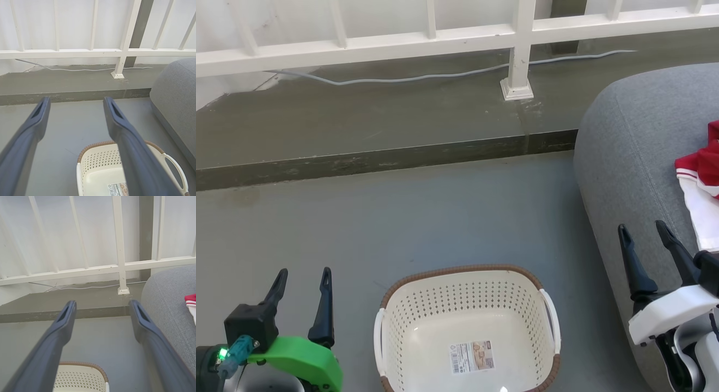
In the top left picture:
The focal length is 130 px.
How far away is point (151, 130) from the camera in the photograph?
722mm

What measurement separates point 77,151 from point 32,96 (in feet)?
1.27

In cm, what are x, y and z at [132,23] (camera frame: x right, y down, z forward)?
(18.2, -39.6, 72.9)

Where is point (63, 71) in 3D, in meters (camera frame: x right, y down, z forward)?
(-0.242, -0.192, 0.911)

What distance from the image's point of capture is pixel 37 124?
7.7 cm

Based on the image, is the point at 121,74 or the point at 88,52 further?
the point at 121,74

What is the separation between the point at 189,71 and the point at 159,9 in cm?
63.3

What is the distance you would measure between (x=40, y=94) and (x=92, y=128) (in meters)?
0.34

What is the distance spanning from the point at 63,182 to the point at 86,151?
17.0 centimetres

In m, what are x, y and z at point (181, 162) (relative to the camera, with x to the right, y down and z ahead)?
(0.343, 0.267, 0.613)

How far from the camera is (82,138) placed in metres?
0.62

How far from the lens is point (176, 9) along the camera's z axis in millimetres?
967

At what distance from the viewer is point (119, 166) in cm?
53.9

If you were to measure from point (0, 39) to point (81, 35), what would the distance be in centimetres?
52.8

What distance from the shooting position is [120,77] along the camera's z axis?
3.046 feet

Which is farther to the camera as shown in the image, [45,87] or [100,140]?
[45,87]

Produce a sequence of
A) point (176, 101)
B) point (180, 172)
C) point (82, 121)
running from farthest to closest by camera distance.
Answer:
point (82, 121)
point (176, 101)
point (180, 172)

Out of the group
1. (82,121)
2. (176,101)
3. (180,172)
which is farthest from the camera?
(82,121)

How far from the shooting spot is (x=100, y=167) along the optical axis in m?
0.52

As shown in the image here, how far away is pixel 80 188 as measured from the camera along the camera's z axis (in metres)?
0.33

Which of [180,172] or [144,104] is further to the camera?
[144,104]

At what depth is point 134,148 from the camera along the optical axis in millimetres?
69

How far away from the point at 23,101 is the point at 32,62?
32.8cm
